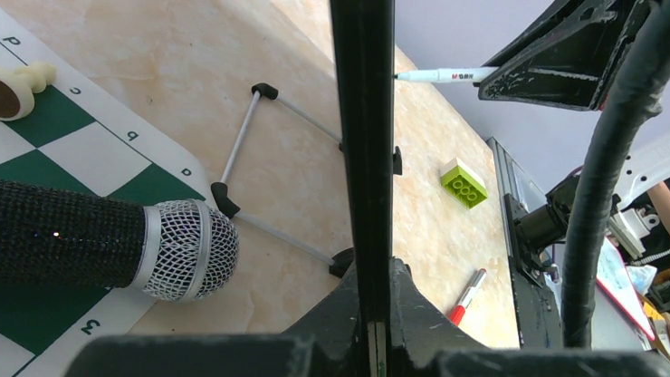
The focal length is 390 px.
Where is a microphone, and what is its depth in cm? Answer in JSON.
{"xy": [68, 237], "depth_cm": 14.9}
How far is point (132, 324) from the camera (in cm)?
18.5
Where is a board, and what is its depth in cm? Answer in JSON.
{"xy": [81, 147], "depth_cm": 21.3}
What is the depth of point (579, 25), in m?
0.246
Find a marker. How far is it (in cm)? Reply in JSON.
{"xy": [446, 74], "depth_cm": 28.2}
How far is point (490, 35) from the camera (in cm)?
76.3
